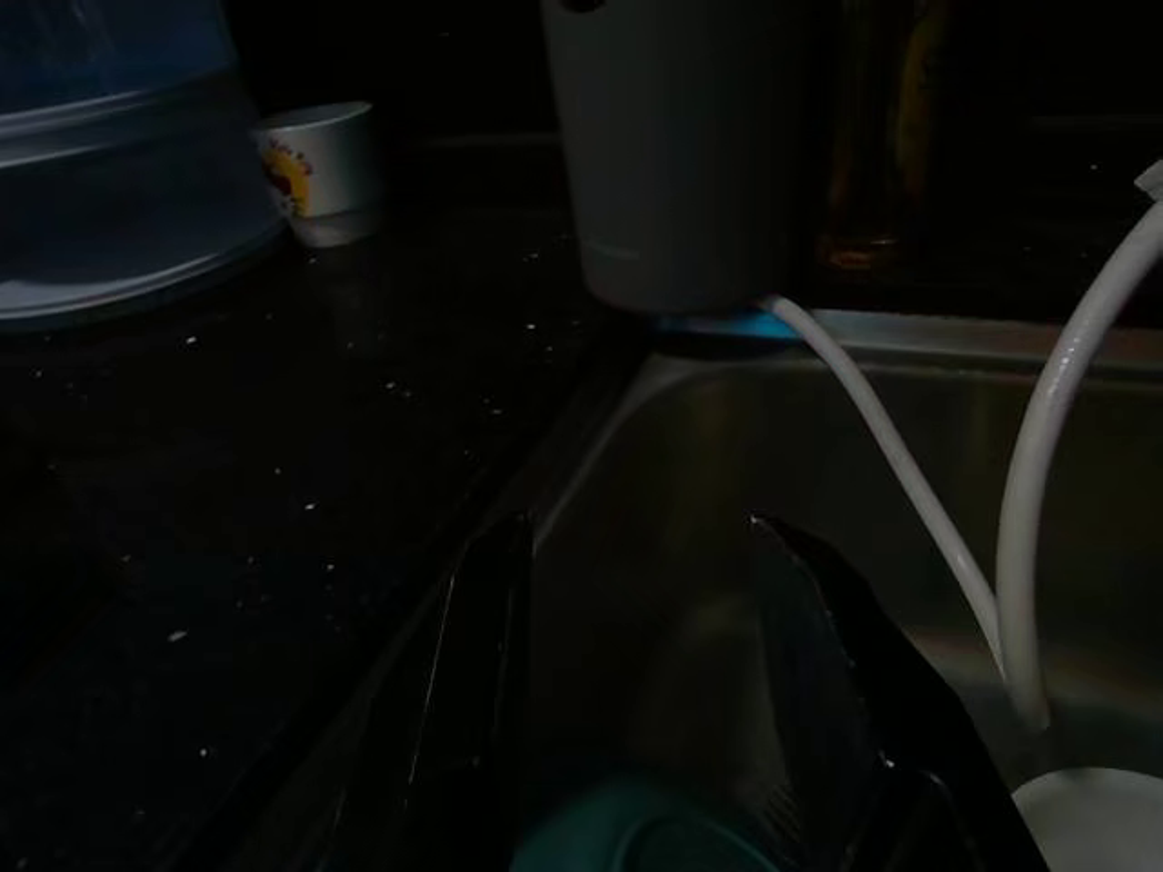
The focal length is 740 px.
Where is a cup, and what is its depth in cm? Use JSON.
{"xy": [322, 168], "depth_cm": 48.8}
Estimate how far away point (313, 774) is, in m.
0.191
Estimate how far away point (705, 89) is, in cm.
30.1
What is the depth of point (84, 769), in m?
0.186
